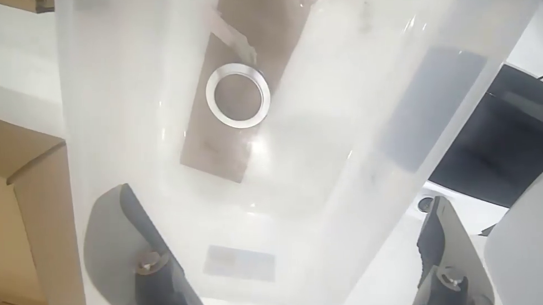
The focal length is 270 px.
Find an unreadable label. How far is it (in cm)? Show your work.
Location: (240, 262)
Endpoints: (238, 278), (241, 249)
Span in pixels = √((241 - 238)² + (278 - 249)²) = 29 px
Real span ≈ 2.6 cm
Depth = focal length · real span / span in pixels = 270 · 2.6 / 29 = 24.2 cm
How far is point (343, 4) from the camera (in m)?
0.190
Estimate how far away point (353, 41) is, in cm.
20.4
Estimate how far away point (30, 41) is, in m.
0.189
